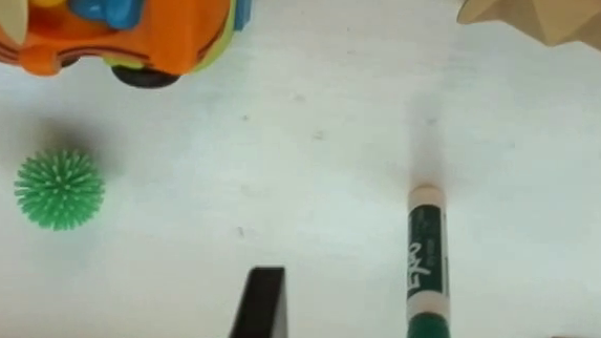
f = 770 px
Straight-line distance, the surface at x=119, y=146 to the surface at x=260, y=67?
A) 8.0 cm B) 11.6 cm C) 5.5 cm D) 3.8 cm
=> A
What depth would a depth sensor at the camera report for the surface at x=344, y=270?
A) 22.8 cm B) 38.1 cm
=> B
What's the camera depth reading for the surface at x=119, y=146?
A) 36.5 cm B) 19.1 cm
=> A
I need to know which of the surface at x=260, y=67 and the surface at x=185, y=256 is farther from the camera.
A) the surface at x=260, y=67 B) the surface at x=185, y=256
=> B
